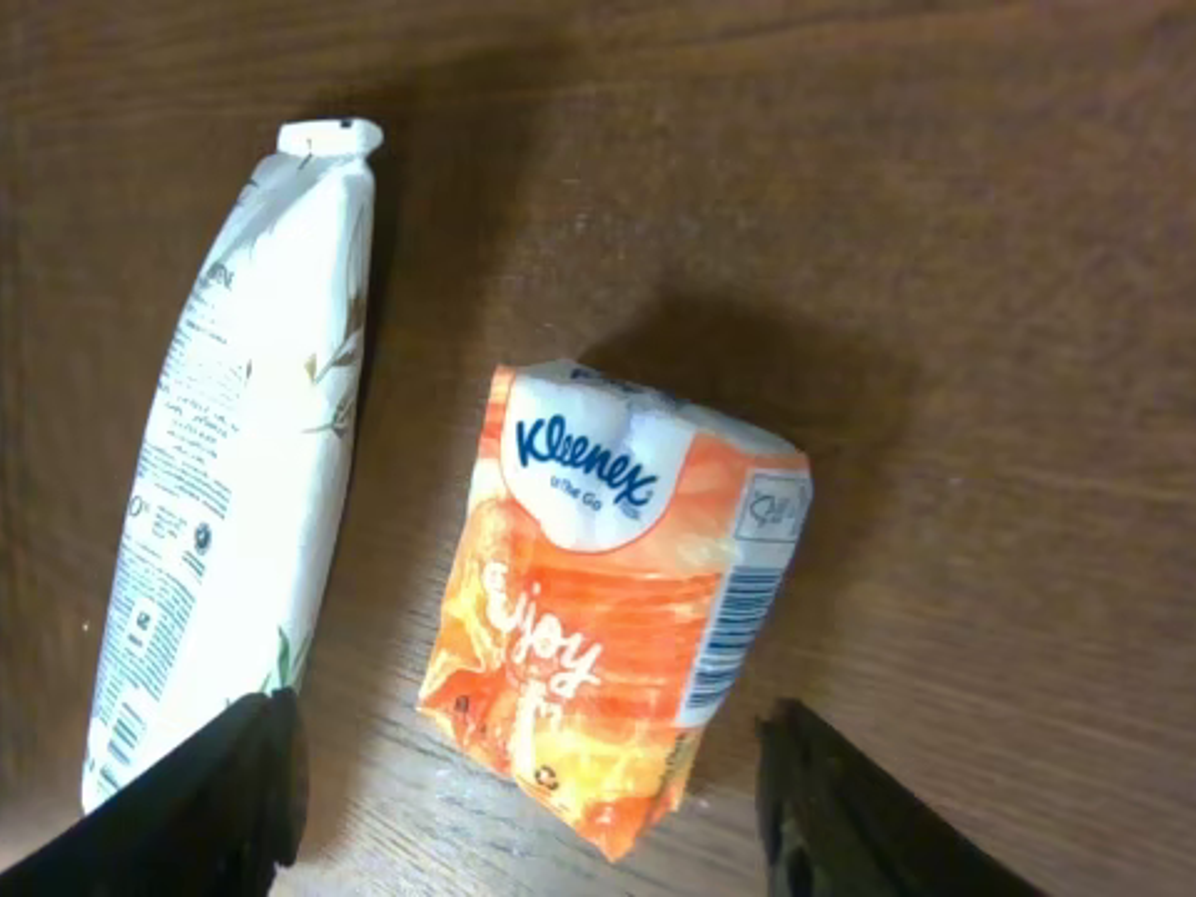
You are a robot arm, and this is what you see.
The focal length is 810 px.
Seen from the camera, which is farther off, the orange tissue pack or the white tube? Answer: white tube
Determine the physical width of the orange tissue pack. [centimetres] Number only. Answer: 5.5
